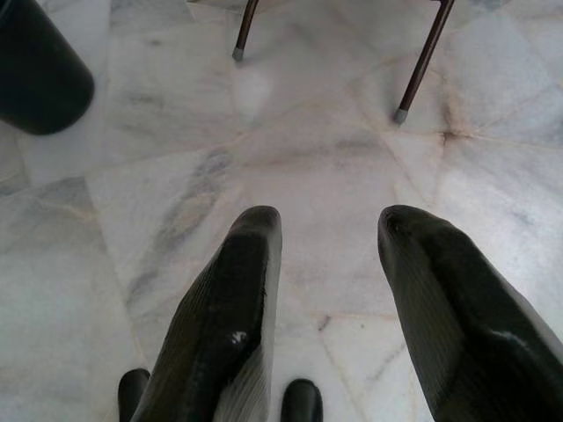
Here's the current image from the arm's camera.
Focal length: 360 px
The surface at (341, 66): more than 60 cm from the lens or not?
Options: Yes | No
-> Yes
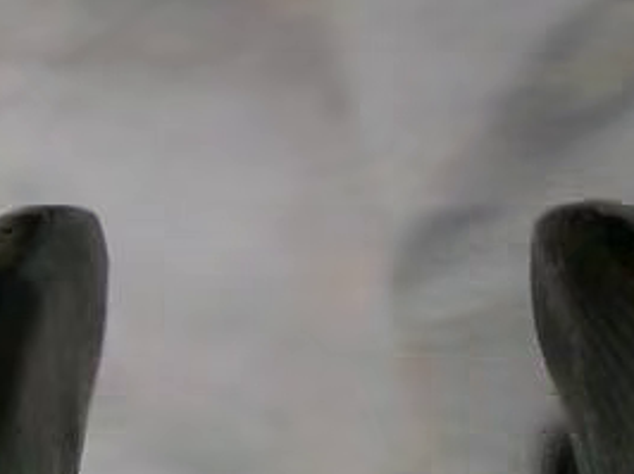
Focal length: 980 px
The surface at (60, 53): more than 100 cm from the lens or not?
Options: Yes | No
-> No
